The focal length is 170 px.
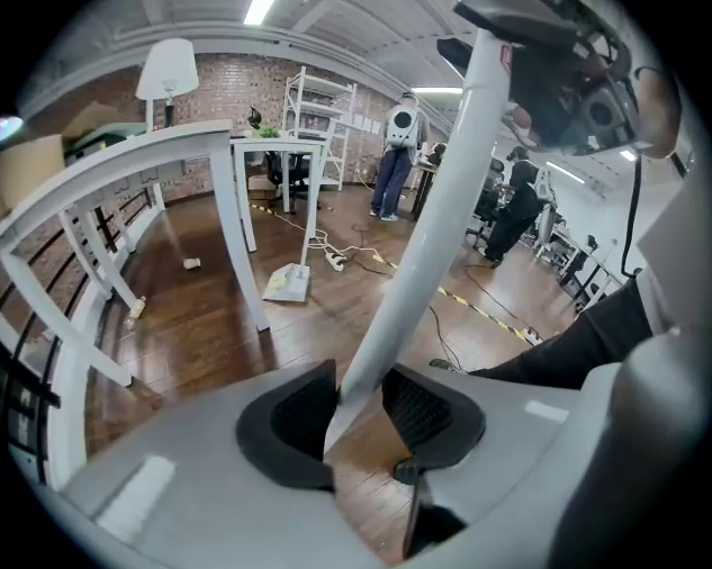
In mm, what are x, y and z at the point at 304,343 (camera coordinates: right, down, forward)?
(-231, 267, 724)

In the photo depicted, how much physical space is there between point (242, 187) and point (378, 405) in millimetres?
1366

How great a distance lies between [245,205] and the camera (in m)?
0.930

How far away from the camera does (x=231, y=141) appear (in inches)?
24.90

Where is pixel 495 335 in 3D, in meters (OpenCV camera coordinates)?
(0.917, 0.344, 0.915)

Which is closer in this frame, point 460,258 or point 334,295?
point 334,295

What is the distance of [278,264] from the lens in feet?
3.620

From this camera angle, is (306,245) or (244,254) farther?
(306,245)

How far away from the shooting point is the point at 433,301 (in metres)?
1.075

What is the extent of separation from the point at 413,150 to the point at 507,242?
60.71 inches

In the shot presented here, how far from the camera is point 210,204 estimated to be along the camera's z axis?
6.076ft

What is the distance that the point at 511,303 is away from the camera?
3.965 ft

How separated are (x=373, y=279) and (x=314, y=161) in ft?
3.067

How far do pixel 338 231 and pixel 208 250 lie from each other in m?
1.175

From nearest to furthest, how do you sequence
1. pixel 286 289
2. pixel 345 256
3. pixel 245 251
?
pixel 245 251
pixel 286 289
pixel 345 256

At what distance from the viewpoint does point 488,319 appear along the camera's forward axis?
1.018 metres

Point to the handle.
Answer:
(434,222)

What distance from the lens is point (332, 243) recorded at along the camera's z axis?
1.431m
